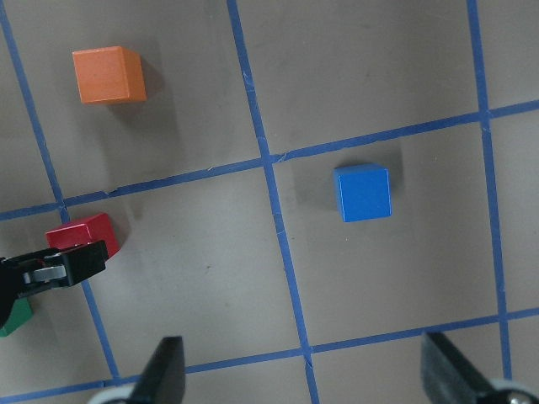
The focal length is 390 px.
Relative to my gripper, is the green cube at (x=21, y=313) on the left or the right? Left, I think.
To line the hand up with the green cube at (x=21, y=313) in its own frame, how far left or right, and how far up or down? It's 31 cm left and 11 cm down.
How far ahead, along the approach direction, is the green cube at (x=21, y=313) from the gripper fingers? 30 cm along the approach axis.
